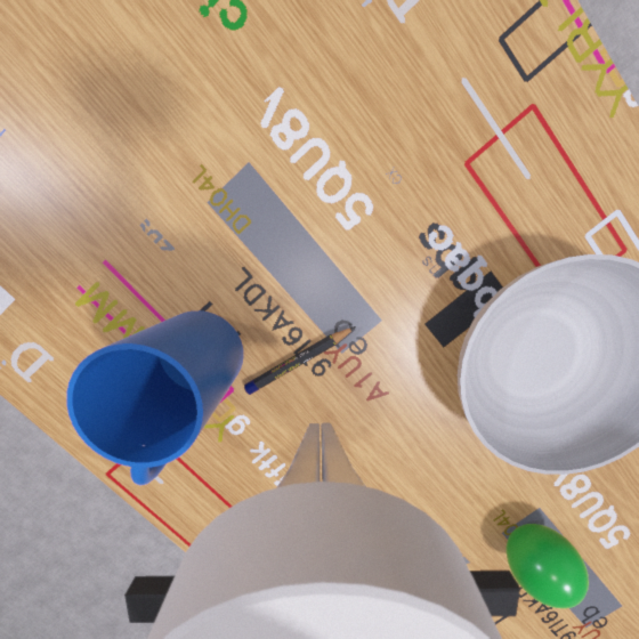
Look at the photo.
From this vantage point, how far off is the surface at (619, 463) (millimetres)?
279
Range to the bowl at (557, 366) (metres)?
0.255
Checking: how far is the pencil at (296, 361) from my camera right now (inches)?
9.6
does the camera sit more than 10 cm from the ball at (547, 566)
Yep
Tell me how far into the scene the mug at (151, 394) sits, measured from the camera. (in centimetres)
22.3
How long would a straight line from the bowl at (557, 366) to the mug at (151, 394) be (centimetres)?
31.9
